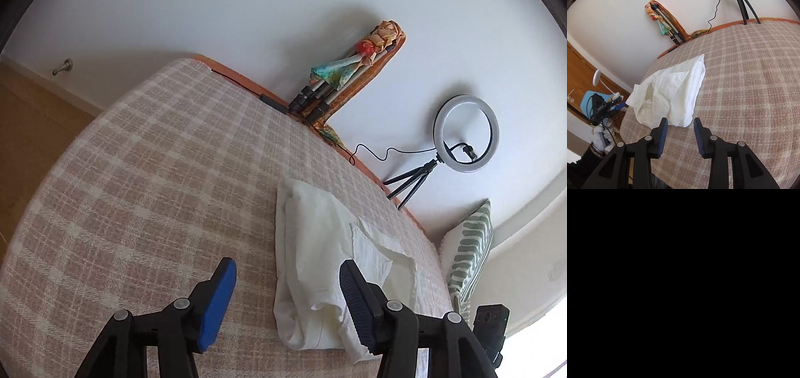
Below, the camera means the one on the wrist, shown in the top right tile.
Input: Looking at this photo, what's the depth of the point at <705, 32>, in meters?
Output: Around 0.405 meters.
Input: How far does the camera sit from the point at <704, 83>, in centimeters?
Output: Its depth is about 21.5 centimeters.
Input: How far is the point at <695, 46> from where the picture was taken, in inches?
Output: 14.1 inches.
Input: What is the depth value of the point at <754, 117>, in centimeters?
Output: It's roughly 10.8 centimeters from the lens.
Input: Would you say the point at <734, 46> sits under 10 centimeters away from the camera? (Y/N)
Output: N
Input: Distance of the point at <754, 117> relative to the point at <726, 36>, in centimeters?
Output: It's about 29.5 centimeters.
